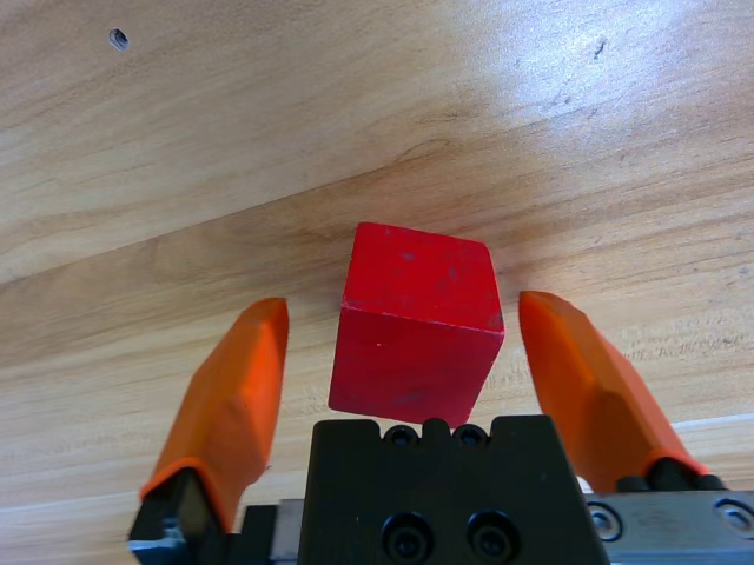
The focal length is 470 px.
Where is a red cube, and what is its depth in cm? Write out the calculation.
Location: (415, 324)
Opposite edges: (339, 314), (502, 341)
Apparent span = √((502 - 339)² + (341 - 314)²) = 165 px
Physical span ≈ 4.0 cm
Depth = focal length · physical span / apparent span = 470 · 4.0 / 165 = 11.4 cm
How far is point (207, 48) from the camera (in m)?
0.11
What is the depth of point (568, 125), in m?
0.12
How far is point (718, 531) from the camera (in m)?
0.07
